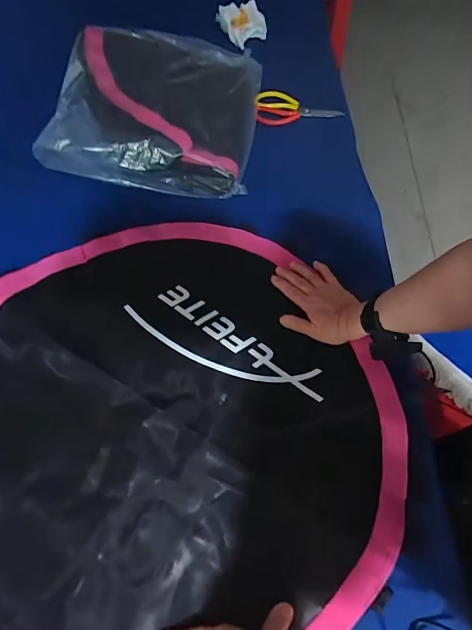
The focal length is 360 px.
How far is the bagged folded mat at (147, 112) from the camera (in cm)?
73.7
